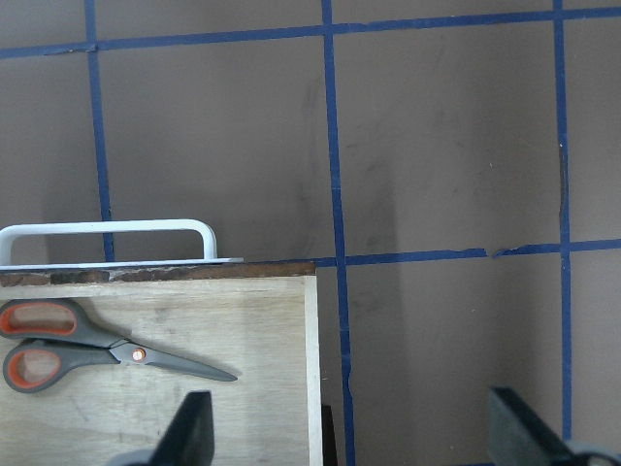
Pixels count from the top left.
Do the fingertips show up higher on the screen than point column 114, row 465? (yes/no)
Yes.
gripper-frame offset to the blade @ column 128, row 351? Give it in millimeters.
Left by 161 millimeters, down by 56 millimeters and forward by 199 millimeters.
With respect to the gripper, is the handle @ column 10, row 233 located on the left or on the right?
Left.
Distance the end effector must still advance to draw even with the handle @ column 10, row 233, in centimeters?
18.0 centimeters.
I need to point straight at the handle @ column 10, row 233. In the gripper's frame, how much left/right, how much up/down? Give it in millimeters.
Left by 239 millimeters and up by 42 millimeters.
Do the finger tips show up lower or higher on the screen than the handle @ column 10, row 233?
Lower.
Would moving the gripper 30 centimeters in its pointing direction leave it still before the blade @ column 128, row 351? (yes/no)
No.
